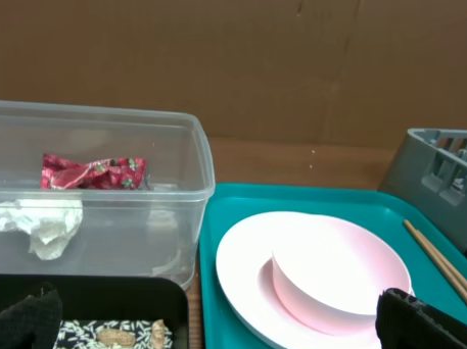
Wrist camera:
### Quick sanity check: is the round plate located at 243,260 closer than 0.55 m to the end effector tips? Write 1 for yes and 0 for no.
1

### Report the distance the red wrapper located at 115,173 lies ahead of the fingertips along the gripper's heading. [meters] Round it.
0.27

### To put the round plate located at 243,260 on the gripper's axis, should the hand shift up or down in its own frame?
down

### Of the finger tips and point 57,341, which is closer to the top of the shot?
the finger tips

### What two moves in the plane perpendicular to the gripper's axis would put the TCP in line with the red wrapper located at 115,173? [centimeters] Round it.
12 to the left; 8 down

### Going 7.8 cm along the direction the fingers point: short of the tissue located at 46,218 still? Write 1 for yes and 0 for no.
1

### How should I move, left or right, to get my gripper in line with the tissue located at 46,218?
left

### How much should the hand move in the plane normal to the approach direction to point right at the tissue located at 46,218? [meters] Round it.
0.13 to the left; 0.06 down

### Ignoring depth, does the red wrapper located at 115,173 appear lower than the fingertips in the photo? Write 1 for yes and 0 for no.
0

